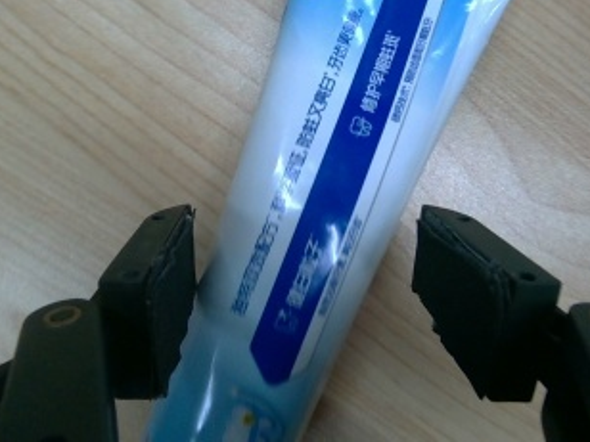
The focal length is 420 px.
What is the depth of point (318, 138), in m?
0.10
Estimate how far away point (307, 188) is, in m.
0.10
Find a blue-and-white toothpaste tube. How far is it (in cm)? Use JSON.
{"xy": [382, 43], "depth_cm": 10.0}
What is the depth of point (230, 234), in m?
0.10
